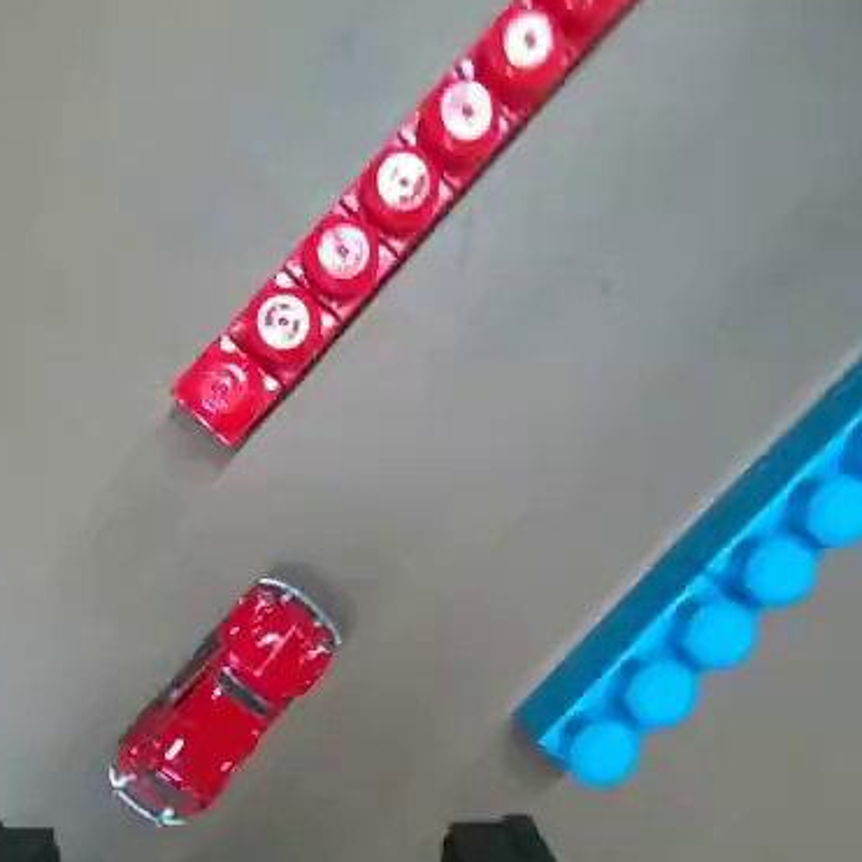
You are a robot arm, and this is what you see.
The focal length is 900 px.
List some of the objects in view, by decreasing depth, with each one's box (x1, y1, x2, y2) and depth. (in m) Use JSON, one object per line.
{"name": "red toy car", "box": [109, 579, 342, 827], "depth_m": 0.358}
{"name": "red toy brick", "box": [172, 337, 283, 446], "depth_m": 0.324}
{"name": "red toy brick", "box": [230, 272, 337, 386], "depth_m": 0.319}
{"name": "red toy brick", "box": [297, 209, 383, 302], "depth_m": 0.317}
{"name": "red toy brick", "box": [355, 142, 453, 242], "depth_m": 0.314}
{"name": "red toy brick", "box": [416, 77, 509, 177], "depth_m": 0.307}
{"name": "red toy brick", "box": [474, 5, 576, 107], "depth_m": 0.305}

